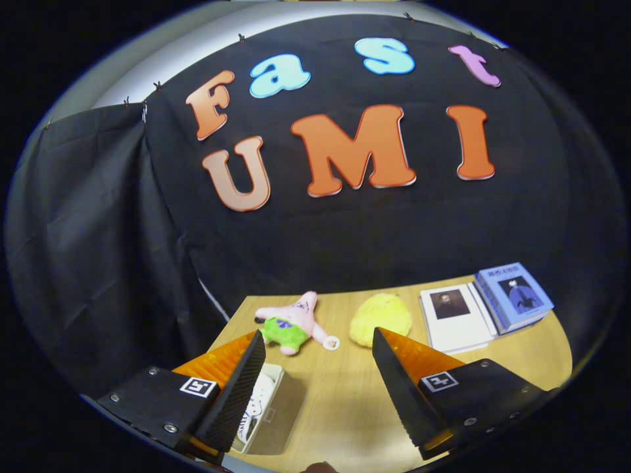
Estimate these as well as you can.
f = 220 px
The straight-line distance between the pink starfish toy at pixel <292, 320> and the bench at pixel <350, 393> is 275 millimetres.
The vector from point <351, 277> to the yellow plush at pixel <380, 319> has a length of 390 millimetres.
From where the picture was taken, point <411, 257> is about 749 millimetres away.
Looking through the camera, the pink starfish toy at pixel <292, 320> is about 542 millimetres away.
